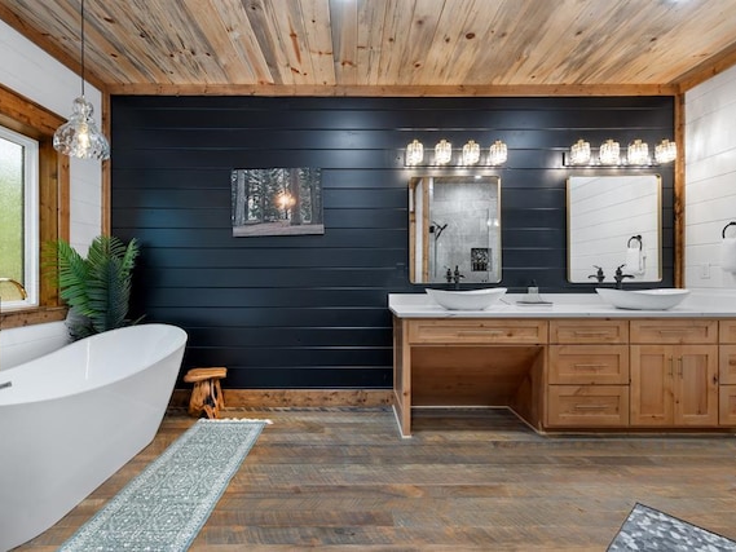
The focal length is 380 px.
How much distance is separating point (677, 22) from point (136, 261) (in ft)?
13.0

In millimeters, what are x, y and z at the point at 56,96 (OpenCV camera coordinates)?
(-2127, -1225, 2483)

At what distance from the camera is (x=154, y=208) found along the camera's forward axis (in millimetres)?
2928

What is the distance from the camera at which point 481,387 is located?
2.92 m

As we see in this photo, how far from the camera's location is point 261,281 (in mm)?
2992

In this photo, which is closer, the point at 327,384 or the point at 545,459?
the point at 545,459

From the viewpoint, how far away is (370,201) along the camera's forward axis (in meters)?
3.02

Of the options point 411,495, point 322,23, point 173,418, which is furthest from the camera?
point 173,418

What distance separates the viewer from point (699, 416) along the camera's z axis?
2.52 m

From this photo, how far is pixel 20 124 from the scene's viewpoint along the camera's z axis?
226 cm

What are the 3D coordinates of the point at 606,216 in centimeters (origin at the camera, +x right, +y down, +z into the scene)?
(186, -47, 306)

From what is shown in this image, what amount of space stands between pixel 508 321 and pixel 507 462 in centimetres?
83

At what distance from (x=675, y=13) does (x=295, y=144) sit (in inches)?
98.5

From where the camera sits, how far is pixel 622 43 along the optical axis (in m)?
2.52

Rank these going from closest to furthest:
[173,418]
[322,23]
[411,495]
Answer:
1. [411,495]
2. [322,23]
3. [173,418]

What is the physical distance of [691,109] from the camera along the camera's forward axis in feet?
9.90

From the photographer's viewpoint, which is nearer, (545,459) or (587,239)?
(545,459)

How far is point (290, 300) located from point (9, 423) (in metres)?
1.87

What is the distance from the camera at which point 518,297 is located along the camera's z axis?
2995mm

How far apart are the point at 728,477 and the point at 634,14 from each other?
2.61m

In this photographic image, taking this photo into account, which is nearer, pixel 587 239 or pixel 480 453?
pixel 480 453

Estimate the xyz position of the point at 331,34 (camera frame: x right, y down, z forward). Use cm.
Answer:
(-23, -151, 235)

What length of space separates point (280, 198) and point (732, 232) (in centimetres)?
322
